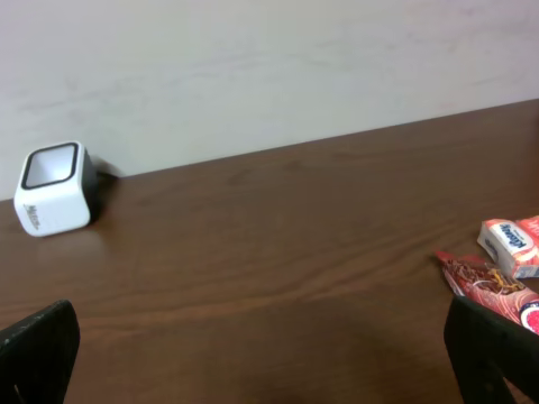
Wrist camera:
Along the tool axis, the orange-and-white packet sits beyond the tool tip by 18.8 centimetres.
The gap between the jaw tips and the red snack bar at pixel (478, 282) is about 26.1 centimetres.
The off-center distance of the orange-and-white packet from the gripper centerline is 23.3 centimetres right.
